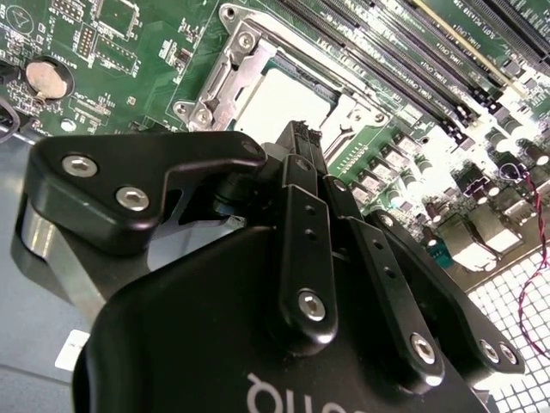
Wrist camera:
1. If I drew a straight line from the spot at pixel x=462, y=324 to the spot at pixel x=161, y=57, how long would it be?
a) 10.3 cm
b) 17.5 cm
b
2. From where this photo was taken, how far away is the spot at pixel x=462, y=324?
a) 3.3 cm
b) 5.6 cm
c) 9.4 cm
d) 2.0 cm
c
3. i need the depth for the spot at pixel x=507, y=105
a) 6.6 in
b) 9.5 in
a
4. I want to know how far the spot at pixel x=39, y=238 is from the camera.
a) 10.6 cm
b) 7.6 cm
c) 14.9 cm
b
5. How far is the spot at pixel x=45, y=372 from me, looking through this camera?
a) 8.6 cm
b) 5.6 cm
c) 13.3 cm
c
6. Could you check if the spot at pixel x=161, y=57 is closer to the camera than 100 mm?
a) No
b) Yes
a
